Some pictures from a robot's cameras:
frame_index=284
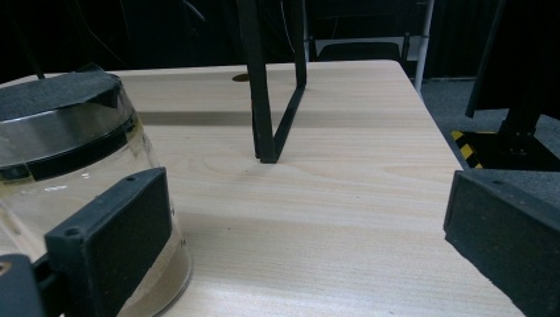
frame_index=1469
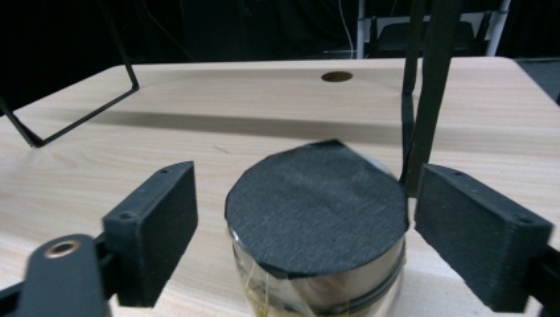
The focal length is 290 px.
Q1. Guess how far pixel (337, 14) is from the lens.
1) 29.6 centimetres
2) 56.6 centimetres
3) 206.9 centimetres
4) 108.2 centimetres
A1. 3

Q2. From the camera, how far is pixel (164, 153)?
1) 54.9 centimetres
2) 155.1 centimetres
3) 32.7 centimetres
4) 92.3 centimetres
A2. 3

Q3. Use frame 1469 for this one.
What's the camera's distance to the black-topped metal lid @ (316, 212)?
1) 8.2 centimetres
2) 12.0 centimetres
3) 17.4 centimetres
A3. 1

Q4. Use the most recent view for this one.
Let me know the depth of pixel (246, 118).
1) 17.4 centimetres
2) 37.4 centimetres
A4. 2

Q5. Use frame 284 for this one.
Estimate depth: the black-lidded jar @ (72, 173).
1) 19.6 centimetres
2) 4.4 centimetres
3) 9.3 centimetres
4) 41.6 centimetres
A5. 3

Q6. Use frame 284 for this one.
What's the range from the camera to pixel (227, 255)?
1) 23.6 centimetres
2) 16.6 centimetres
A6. 2

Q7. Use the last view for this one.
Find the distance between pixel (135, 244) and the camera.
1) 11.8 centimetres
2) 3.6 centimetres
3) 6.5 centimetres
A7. 3

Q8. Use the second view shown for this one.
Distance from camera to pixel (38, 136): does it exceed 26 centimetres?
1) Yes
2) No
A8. 1

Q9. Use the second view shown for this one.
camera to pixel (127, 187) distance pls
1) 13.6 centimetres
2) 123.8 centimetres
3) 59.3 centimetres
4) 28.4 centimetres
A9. 4

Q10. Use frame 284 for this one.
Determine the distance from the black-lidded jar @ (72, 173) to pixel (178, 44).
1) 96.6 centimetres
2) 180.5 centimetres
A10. 2

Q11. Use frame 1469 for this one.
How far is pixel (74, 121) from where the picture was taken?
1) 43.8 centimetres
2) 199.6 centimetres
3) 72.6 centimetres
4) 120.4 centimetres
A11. 1

